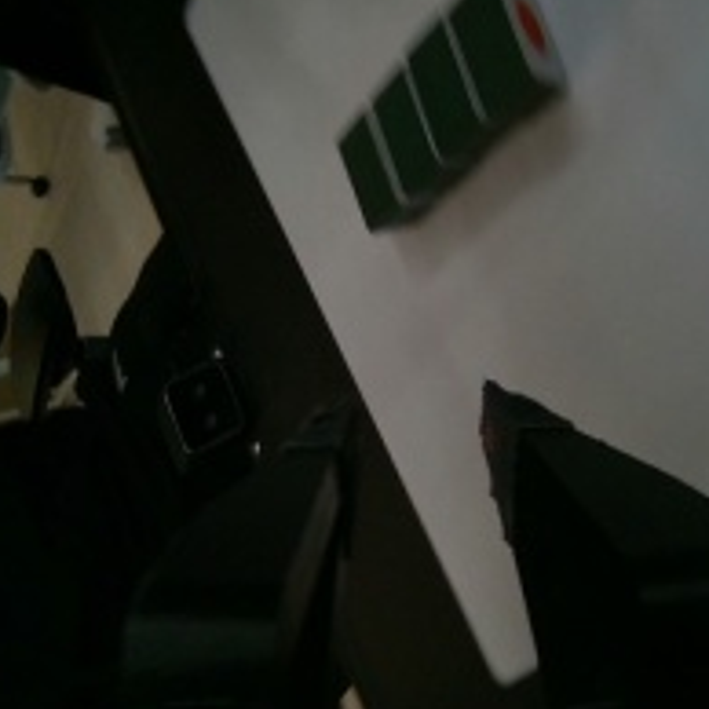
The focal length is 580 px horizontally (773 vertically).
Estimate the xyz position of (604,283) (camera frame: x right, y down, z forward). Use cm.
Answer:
(10.4, -2.2, 23.2)

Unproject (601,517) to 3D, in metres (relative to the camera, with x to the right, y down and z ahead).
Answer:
(0.036, 0.018, 0.082)

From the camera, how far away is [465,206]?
271 mm

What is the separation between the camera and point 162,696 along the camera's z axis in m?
0.072

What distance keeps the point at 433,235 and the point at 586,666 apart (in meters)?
0.205

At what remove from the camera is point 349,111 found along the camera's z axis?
0.312 m

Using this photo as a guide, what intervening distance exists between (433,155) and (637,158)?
0.081 metres

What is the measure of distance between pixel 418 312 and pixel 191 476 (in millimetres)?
187

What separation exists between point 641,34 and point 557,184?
0.173 feet

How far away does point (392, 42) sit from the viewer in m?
0.286

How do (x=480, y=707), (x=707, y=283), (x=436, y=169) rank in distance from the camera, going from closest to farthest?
(x=707, y=283) → (x=436, y=169) → (x=480, y=707)

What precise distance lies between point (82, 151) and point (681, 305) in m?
2.102

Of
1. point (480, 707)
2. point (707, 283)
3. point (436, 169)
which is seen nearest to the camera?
point (707, 283)

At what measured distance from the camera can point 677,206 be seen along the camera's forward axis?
209 millimetres

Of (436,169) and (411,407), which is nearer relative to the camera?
(436,169)

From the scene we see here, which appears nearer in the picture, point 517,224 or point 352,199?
point 517,224

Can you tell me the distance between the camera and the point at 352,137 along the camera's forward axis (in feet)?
0.861

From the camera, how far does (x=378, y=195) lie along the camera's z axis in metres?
0.260

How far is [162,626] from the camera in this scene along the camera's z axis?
72mm

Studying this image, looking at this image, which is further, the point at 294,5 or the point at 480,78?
the point at 294,5

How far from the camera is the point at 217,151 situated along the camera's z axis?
39.5cm

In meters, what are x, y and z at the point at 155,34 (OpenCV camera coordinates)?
(-0.146, -0.176, 0.428)

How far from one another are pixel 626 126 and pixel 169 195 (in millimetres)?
333
